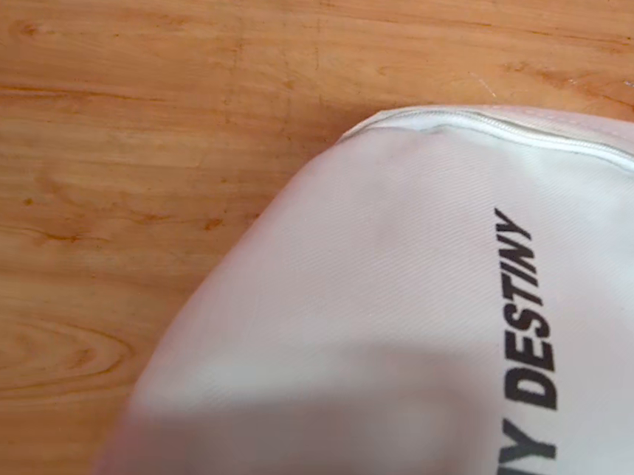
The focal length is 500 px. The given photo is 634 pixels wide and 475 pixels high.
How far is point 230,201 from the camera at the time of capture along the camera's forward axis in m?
0.270

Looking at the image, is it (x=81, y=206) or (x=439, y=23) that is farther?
(x=439, y=23)

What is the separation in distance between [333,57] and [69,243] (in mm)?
182

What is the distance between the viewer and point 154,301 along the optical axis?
24.5cm

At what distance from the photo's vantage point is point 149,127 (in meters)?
0.296

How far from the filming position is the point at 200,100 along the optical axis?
1.000 feet

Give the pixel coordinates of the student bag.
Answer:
[624,336]

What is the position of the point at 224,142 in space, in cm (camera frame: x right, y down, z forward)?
(-4.9, -5.1, 28.9)

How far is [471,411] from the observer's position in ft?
0.474

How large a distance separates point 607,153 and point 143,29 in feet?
0.943

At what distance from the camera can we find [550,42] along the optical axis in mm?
326

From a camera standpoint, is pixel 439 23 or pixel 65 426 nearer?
pixel 65 426

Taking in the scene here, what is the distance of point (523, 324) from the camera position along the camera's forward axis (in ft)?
0.530

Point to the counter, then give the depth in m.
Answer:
[125,67], 0.319 m

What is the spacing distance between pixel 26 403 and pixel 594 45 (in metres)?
0.380

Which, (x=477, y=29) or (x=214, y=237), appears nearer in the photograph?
(x=214, y=237)

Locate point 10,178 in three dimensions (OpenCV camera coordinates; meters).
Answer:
(-0.155, -0.029, 0.282)

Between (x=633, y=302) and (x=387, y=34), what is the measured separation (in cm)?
23.2

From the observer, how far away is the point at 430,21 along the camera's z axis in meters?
0.337
